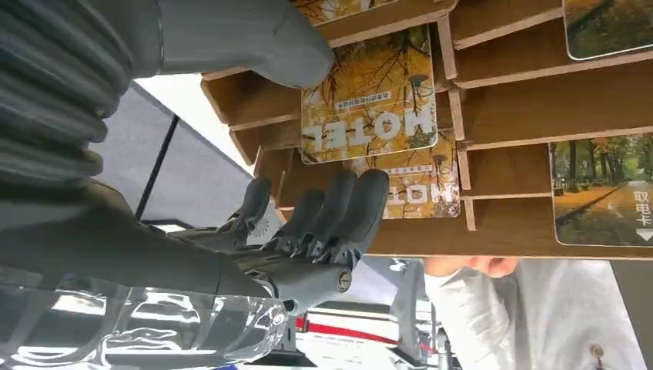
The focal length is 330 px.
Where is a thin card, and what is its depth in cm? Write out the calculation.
Position in the image: (368, 111)
Opposite edges: (301, 104), (433, 86)
Span in the image = sqrt((433 - 301)^2 + (104 - 86)^2) = 133 px
True span ≈ 5.3 cm
Distance from the camera = focal length * true span / span in the image = 330 * 5.3 / 133 = 13.2 cm
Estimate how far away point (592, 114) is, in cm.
11.8
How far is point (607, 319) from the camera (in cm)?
66.4
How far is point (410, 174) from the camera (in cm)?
15.2
